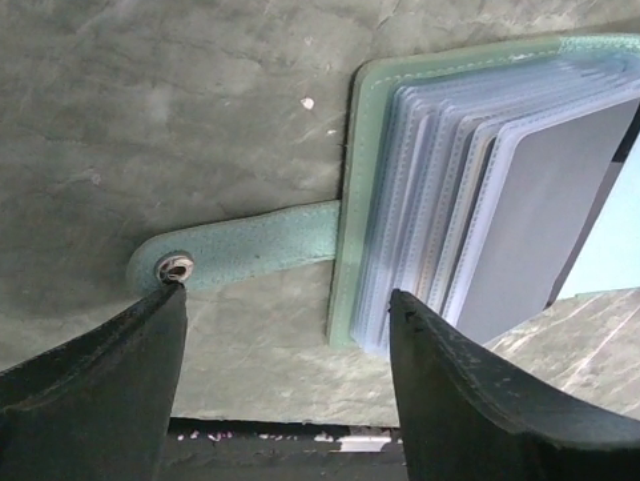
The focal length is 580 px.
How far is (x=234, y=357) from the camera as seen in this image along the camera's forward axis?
0.186 metres

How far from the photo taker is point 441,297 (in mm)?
159

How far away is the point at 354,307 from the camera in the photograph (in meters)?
0.185

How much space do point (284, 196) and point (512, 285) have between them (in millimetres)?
75

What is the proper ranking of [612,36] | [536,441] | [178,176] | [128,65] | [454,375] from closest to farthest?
[536,441]
[454,375]
[128,65]
[178,176]
[612,36]

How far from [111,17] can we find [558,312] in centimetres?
22.0

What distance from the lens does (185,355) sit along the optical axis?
17.6 centimetres

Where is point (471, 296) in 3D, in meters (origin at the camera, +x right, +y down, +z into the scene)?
(0.042, 0.016, 0.162)

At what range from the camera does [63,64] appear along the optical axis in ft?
0.349

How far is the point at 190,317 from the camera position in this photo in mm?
166

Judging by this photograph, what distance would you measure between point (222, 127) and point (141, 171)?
21 millimetres

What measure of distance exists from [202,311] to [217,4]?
8.8 centimetres

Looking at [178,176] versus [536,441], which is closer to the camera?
[536,441]

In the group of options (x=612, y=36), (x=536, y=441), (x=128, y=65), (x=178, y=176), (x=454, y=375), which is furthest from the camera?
(x=612, y=36)

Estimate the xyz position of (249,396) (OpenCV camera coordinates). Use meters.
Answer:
(-0.025, 0.055, 0.204)

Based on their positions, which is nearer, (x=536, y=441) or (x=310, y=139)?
(x=536, y=441)

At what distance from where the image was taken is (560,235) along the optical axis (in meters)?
0.170

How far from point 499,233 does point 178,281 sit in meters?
0.084

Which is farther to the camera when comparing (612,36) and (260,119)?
(612,36)

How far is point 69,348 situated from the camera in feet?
0.321

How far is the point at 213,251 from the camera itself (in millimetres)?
152

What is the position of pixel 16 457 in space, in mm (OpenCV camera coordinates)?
(-34, 25, 64)
